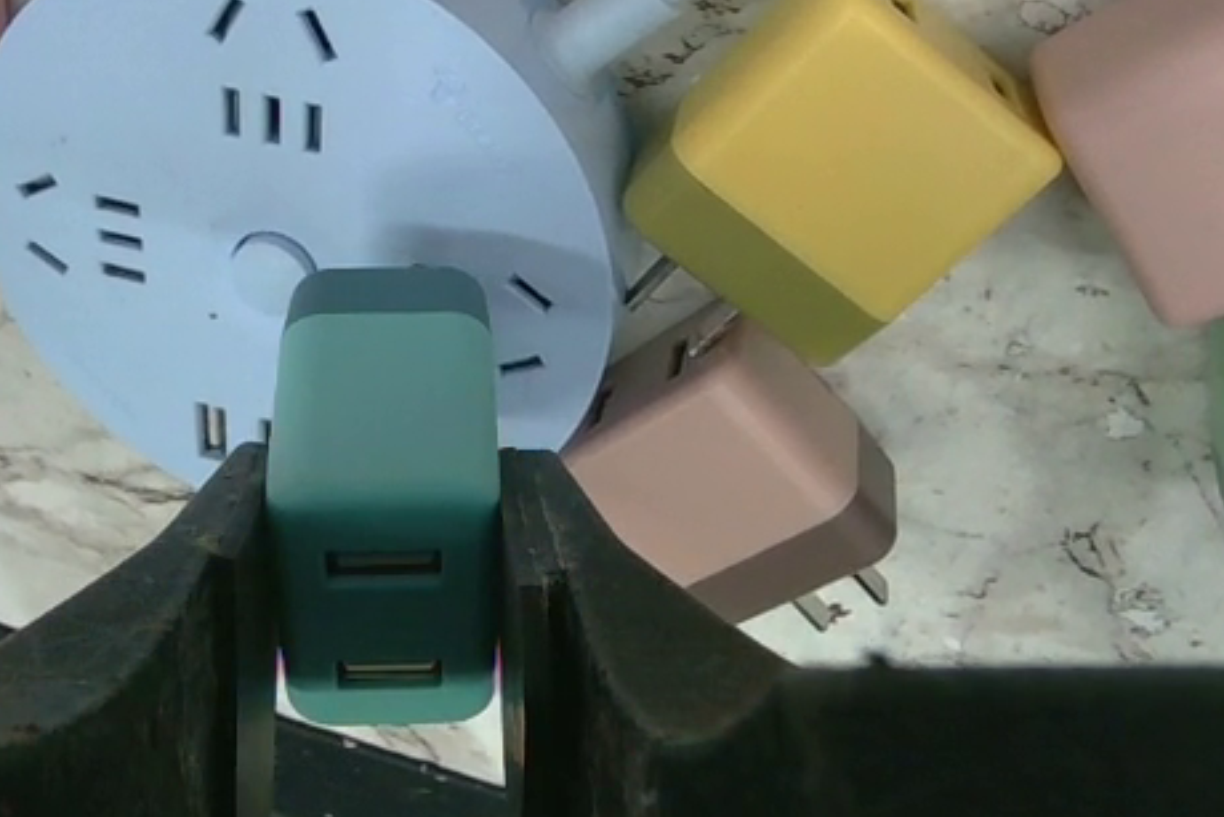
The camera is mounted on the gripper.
Input: How wide is the green plug at (384, 400) from the gripper's point of view? Use cm.
Output: 2.4
Input: Okay, and how long is the green plug at (384, 400)? Use cm.
Output: 5.6
Input: Can you tell how far the green plug at (384, 400) is from the camera? Use cm.
Output: 13.2
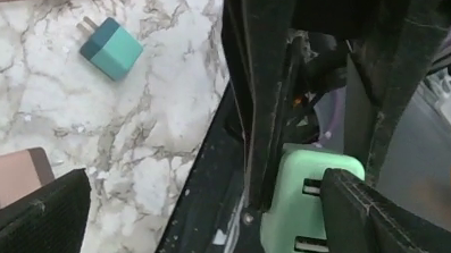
Input: How wide is the teal plug at (113, 49) from the gripper's point of view? Use cm.
Output: 4.4
Input: Can you tell how far the teal plug at (113, 49) is from the camera? Use cm.
Output: 45.3
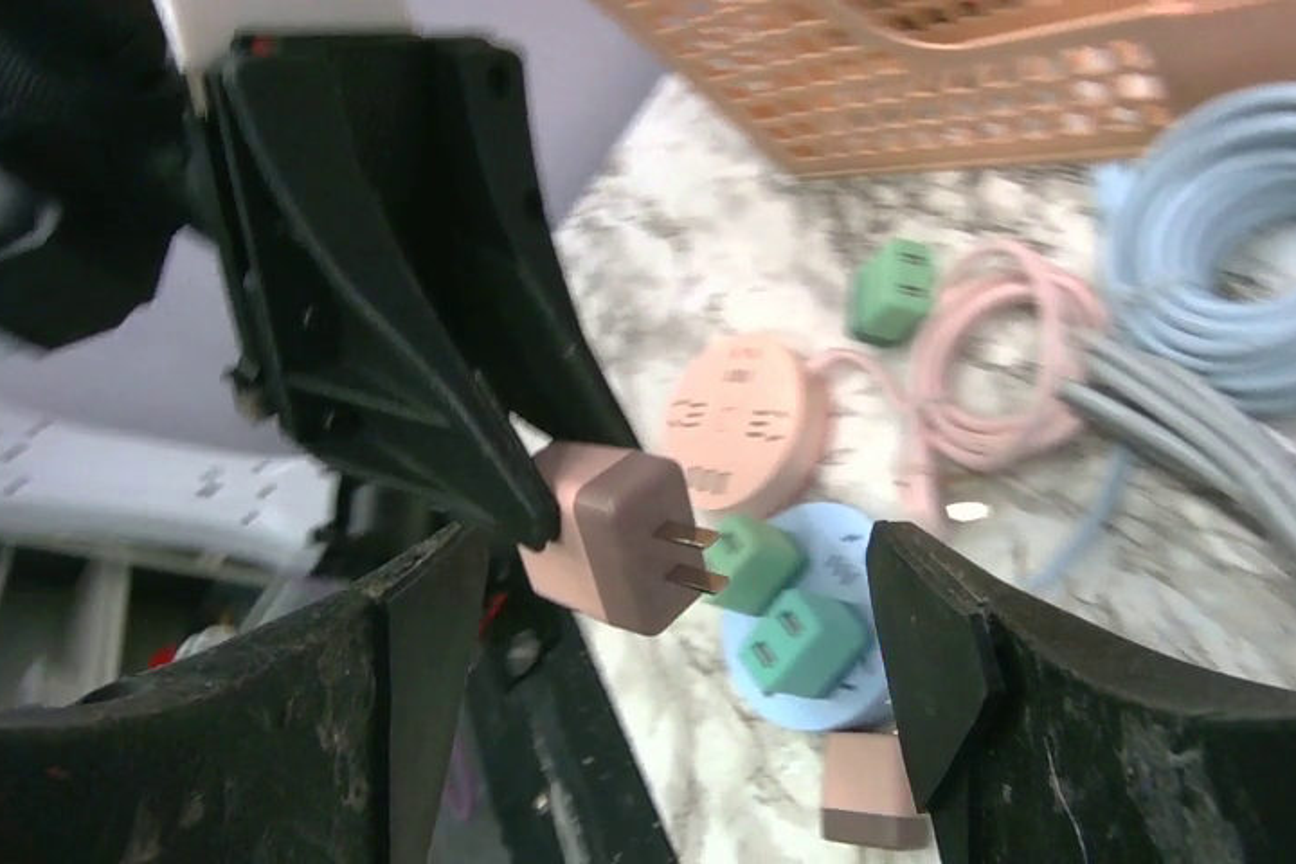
Input: Can you tell how far the teal plug at (807, 643) is from the camera? Use cm.
Output: 31.3
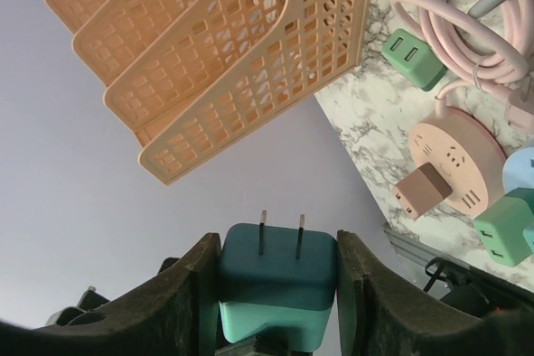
Input: Can you tell how far the green adapter at (407, 52) is from the camera? Use cm.
Output: 31.6
